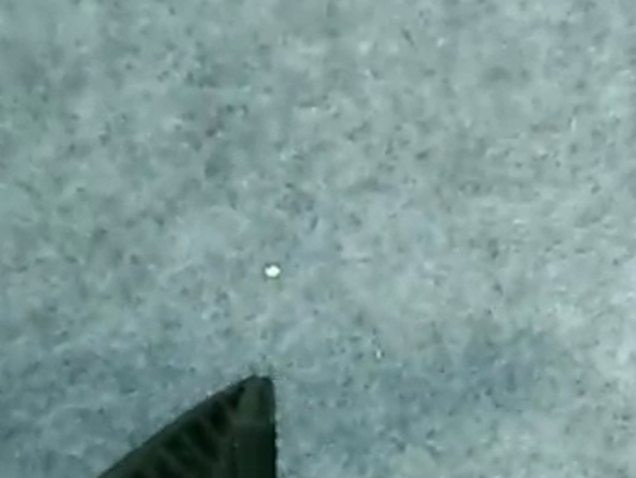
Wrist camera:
> Would you say the point at [607, 185] sits under 10 cm away from the camera?
No.
> What's the camera depth reading for the point at [522, 59] (cm)? Use a full sentence.
The camera is separated from the point at [522, 59] by 14.3 cm.
> What depth does the camera see the point at [137, 288] at (cm)? Use a full sentence.
The point at [137, 288] is at a depth of 13.8 cm.
> Estimate the distance between the camera and the point at [434, 141]. Use cm. Use a full sentence.
The estimated depth of the point at [434, 141] from the camera is 14.1 cm.
> distance camera the point at [43, 237]
Use cm. Use a full sentence.
The distance from the camera to the point at [43, 237] is 13.6 cm.
> depth from camera for the point at [426, 406]
Use cm. Use a full sentence.
The point at [426, 406] lies at roughly 14.2 cm from the camera.
> What's the distance to the point at [616, 412] from the camera position (cm)? Use a full sentence.
In camera coordinates, the point at [616, 412] has a depth of 14.5 cm.
